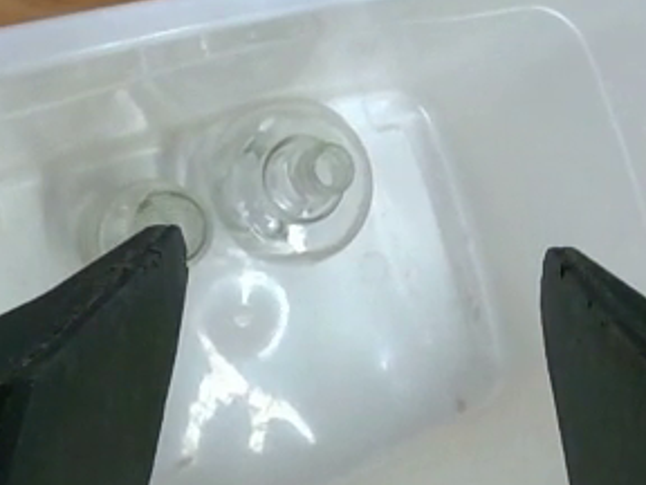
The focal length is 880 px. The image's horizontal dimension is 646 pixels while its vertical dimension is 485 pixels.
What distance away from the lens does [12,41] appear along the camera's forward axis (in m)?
0.241

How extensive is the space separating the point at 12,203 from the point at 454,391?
0.825ft

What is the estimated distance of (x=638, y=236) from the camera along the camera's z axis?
15.44 inches

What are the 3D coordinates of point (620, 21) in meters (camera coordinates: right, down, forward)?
(0.125, -0.093, 0.355)

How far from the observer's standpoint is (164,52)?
0.271 meters

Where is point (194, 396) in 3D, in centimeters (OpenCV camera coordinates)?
(-6.2, 7.3, 43.6)

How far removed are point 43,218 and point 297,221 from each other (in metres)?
0.118

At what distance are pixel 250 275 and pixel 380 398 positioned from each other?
0.319 feet

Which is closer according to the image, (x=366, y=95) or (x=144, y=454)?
(x=144, y=454)

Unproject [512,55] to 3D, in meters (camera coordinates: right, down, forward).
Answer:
(0.090, -0.089, 0.406)

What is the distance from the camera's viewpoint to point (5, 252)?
1.331 ft

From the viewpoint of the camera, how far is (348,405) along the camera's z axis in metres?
0.467

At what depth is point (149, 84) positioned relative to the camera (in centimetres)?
30.9

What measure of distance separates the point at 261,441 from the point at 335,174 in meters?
0.146

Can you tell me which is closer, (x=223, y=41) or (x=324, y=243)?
(x=223, y=41)

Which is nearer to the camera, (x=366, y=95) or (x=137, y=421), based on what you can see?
(x=137, y=421)

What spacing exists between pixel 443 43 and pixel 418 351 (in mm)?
176

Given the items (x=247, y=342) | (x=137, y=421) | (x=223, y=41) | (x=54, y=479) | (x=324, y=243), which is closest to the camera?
(x=54, y=479)

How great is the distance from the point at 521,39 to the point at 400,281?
6.03 inches

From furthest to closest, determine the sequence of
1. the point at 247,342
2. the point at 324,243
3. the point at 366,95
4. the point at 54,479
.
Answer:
the point at 366,95 → the point at 247,342 → the point at 324,243 → the point at 54,479

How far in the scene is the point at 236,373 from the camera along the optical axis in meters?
0.445

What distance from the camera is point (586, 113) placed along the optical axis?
0.393m

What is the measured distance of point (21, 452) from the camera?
86 mm
